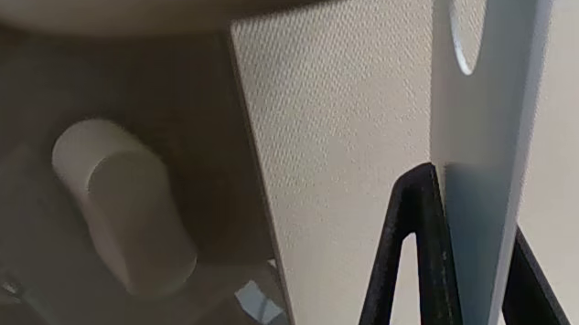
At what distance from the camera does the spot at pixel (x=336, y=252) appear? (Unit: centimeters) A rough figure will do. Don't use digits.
Twenty-five centimetres

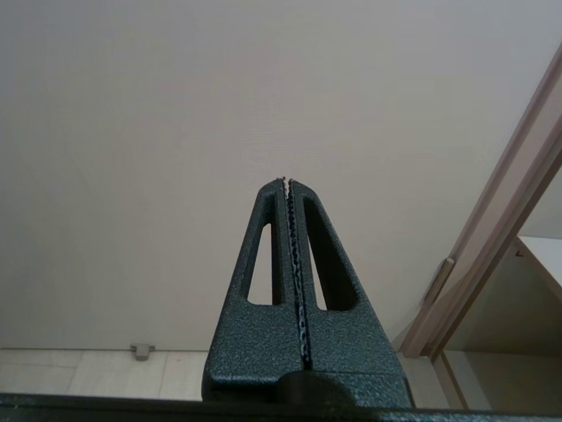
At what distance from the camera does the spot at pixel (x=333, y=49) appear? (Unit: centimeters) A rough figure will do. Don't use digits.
Forty-nine centimetres

